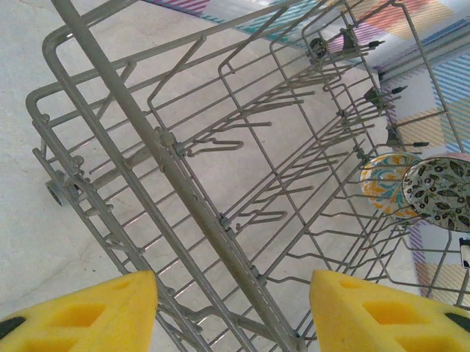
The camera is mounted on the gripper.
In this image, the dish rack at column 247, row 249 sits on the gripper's right.
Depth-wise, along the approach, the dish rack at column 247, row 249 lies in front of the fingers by 9 in.
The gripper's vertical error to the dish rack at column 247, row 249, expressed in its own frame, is 7 in down.
